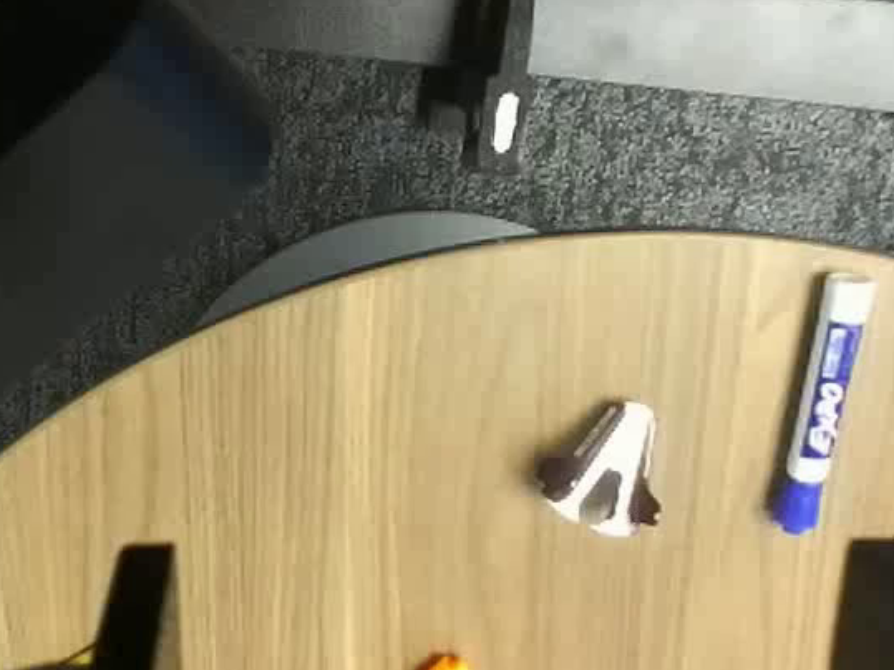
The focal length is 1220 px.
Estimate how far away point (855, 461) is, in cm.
55.5
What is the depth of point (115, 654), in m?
0.13
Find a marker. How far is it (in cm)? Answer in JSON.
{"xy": [851, 294], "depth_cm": 51.5}
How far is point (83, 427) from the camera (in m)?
0.55
